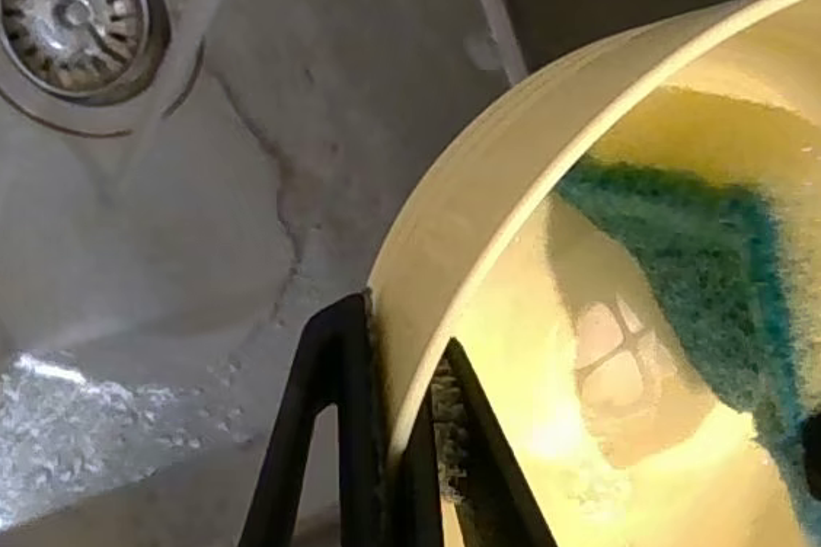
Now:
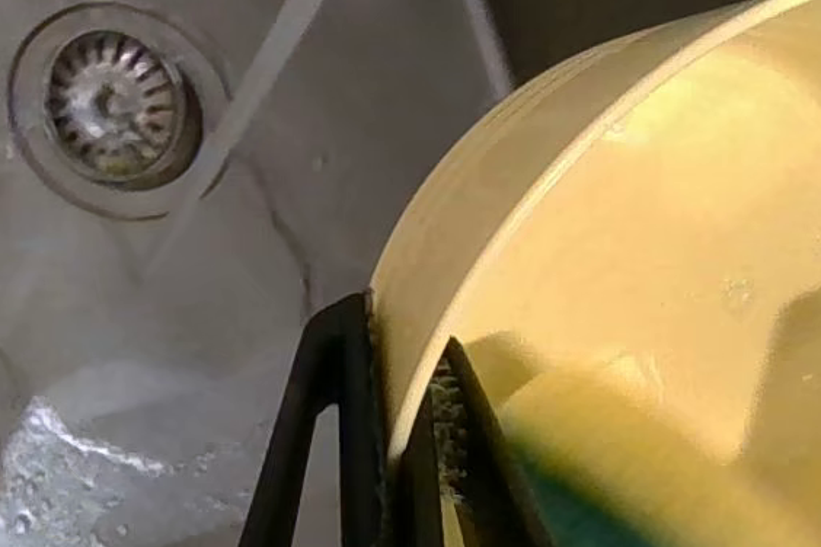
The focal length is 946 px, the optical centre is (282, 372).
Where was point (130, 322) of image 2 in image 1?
[104, 244]
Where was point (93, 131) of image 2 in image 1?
[54, 44]
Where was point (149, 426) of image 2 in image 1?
[130, 354]
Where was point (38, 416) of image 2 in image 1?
[16, 347]
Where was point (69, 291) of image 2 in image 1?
[38, 214]
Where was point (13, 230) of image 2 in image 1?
out of view
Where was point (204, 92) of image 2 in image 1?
out of view
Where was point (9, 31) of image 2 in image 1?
out of view
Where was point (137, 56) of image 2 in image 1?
out of view
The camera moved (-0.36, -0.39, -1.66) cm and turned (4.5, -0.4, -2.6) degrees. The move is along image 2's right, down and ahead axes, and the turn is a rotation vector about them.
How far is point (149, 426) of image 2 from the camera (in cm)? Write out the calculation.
Match in image 1: (130, 354)
Lens distortion: small
Without the rotation = (130, 354) rotated by (-4.5, 0.4, 2.6) degrees = (136, 422)
Shift in x = 136 - 149 = -13 px
Pixels from centre = 136 - 282 = -146 px
Depth = (focal length * move right - pixels from centre * move ahead) / shift = (946 * (-0.36) - (-146) * (-1.66)) / (-13) = (-340.56 - 242.36) / (-13) = -582.92 / (-13) = 44.8 cm
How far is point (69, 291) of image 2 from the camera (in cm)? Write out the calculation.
Match in image 1: (38, 214)
Lens distortion: small
Without the rotation = (38, 214) rotated by (-4.5, 0.4, 2.6) degrees = (53, 279)
Shift in x = 53 - 69 = -16 px
Pixels from centre = 53 - 282 = -229 px
Depth = (focal length * move right - pixels from centre * move ahead) / shift = (946 * (-0.36) - (-229) * (-1.66)) / (-16) = (-340.56 - 380.14) / (-16) = -720.7 / (-16) = 45.0 cm
